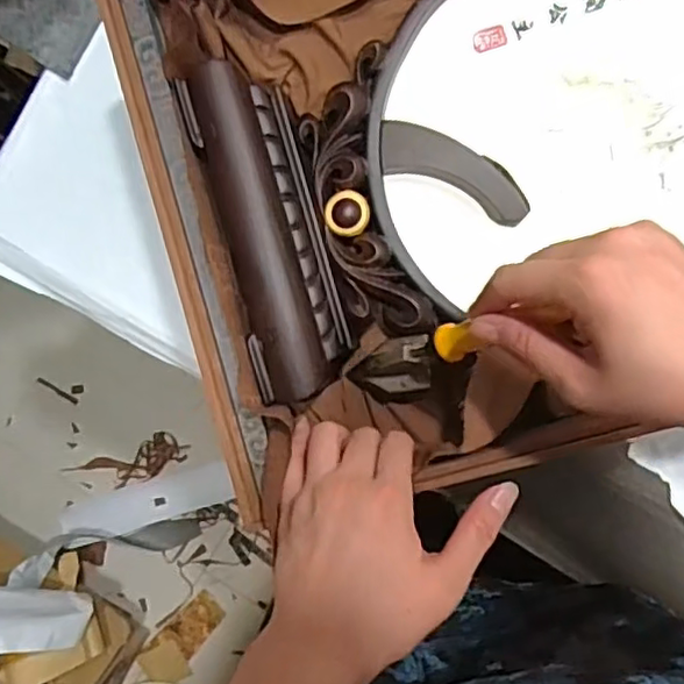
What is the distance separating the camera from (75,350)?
142.1 centimetres

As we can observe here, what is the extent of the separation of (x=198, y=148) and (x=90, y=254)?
20.6 cm

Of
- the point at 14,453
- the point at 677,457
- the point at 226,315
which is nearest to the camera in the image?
the point at 226,315

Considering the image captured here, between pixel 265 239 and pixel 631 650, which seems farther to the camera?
pixel 265 239

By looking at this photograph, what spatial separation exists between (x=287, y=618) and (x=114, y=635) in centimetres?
101.9

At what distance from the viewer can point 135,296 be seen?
60.3 cm

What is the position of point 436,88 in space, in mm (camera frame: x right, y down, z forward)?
(64, -170, 480)

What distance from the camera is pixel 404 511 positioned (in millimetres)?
381

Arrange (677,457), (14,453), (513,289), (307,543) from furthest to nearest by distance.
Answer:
(14,453) → (677,457) → (307,543) → (513,289)

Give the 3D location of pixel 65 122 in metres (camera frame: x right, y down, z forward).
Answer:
(-0.225, -0.179, 0.584)

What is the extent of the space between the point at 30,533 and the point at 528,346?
130.8cm

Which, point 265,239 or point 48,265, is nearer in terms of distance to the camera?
point 265,239

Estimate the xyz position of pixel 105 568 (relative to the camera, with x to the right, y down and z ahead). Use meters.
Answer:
(-0.471, 0.450, 1.426)

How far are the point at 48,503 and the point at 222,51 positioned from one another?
1.19 m

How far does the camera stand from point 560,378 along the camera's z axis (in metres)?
0.32

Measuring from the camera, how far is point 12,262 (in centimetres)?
60.1

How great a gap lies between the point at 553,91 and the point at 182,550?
47.60 inches

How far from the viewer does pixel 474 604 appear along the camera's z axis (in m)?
0.47

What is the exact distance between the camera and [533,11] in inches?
18.43

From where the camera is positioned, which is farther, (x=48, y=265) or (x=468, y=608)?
(x=48, y=265)

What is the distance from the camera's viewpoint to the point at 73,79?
22.78 inches

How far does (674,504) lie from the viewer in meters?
0.55

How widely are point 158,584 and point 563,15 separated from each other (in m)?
1.30
